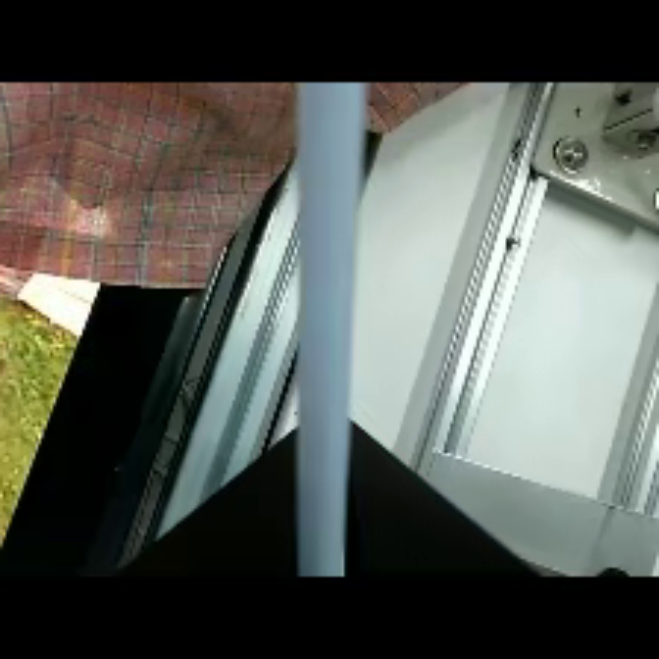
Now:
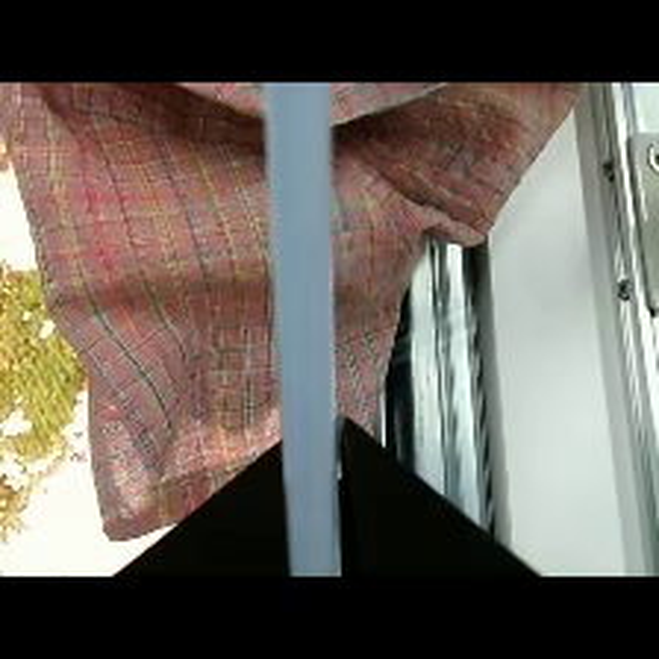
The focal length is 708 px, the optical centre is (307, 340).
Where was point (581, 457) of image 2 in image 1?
[414, 272]
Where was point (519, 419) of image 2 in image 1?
[371, 216]
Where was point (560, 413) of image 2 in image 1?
[411, 227]
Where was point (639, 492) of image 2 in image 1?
[455, 322]
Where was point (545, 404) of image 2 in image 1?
[401, 213]
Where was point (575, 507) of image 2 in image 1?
[391, 311]
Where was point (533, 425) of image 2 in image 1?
[382, 227]
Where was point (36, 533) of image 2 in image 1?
out of view
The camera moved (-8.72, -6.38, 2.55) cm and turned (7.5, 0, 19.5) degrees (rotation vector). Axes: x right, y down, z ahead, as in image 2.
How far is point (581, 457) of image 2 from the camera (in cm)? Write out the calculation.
Match in image 1: (414, 272)
Lens distortion: small
With the camera's turn undone = (414, 272) rotated by (-7.5, 0, -19.5) degrees = (400, 332)
Shift in x = 400 - 581 = -181 px
Pixels from centre = 400 - 307 = 93 px
Depth = (focal length · move right - pixels from centre · move ahead) / shift = (708 · (-8.72) - 93 · 2.55) / (-181) = (-6173.76 - 237.15) / (-181) = -6410.91 / (-181) = 35.4 cm
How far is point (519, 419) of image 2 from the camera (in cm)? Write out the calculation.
Match in image 1: (371, 216)
Lens distortion: small
With the camera's turn undone = (371, 216) rotated by (-7.5, 0, -19.5) degrees = (341, 294)
Shift in x = 341 - 519 = -178 px
Pixels from centre = 341 - 307 = 34 px
Depth = (focal length · move right - pixels from centre · move ahead) / shift = (708 · (-8.72) - 34 · 2.55) / (-178) = (-6173.76 - 86.7) / (-178) = -6260.46 / (-178) = 35.2 cm
